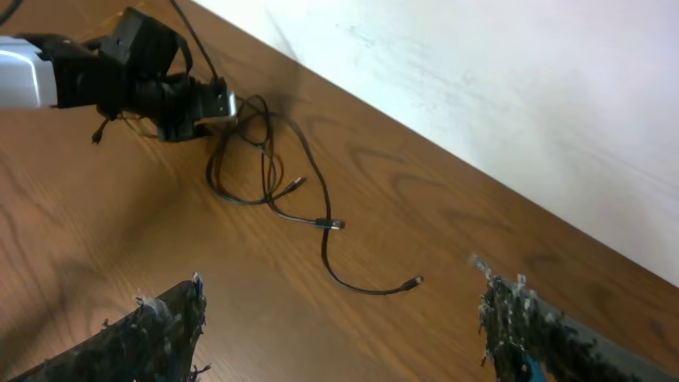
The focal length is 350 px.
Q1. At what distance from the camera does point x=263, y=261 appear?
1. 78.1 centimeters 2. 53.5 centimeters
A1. 2

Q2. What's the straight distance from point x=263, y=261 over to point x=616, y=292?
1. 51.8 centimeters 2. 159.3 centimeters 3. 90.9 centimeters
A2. 1

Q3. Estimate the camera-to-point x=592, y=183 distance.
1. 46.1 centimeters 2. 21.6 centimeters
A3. 1

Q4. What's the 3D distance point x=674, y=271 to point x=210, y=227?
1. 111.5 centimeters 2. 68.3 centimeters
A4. 2

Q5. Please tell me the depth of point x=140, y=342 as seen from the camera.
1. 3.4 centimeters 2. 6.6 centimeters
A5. 2

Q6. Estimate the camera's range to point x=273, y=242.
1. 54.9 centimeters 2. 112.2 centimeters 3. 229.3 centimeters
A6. 1

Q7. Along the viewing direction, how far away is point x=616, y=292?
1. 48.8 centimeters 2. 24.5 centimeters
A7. 1

